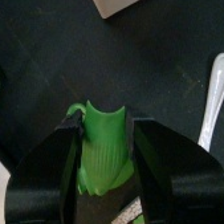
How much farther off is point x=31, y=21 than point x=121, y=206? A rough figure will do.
29 mm

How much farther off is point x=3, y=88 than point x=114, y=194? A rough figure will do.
30 mm

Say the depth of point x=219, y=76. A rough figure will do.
165 mm

